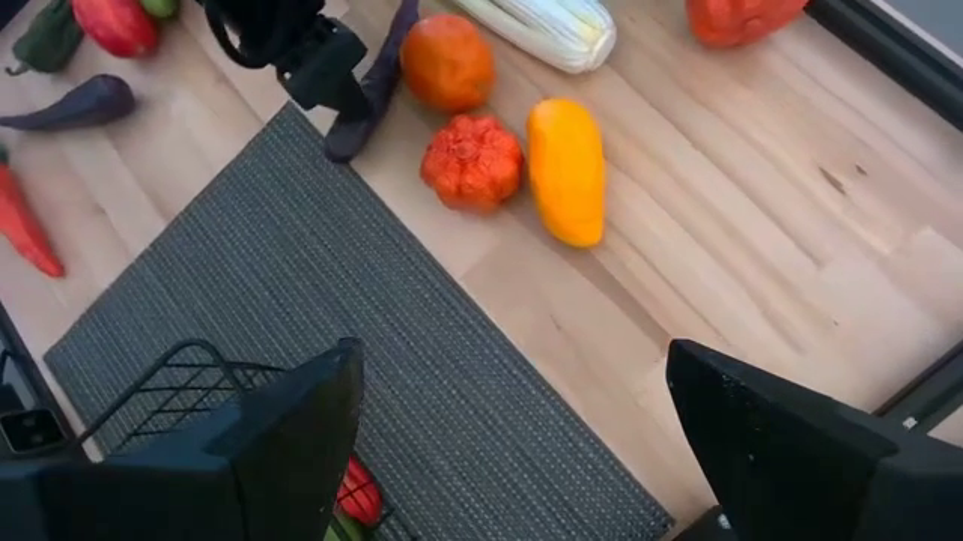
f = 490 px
gripper goes 400mm forward, fingertips short of the yellow pepper located at (566, 169)? True or false?
Answer: false
To the gripper's fingertips, which is closer: the ribbed red-orange pumpkin located at (474, 161) or the orange tomato located at (447, 63)?
Answer: the ribbed red-orange pumpkin
is the yellow pepper located at (566, 169) down or up from the orange tomato located at (447, 63) in the frame
Answer: down
is the yellow pepper located at (566, 169) left of the gripper? True or false?
Answer: false
